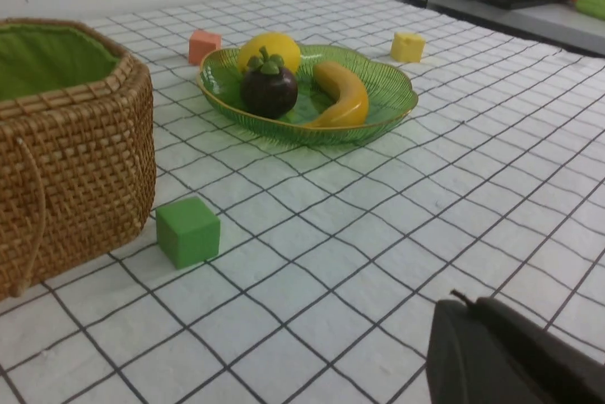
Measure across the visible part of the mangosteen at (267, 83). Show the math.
True span: about 6.1 cm
Edges: (244, 75), (297, 94)
Apparent span = sqrt((297 - 244)^2 + (94 - 75)^2) = 56 px
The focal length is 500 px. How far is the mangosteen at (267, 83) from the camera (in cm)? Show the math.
Distance from the camera = focal length * true span / apparent span = 500 * 6.1 / 56 = 54.5 cm
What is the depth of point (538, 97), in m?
0.69
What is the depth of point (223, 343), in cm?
31.0
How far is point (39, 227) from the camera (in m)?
0.30
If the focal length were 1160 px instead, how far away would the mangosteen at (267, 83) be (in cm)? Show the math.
Distance from the camera = focal length * true span / apparent span = 1160 * 6.1 / 56 = 126.4 cm
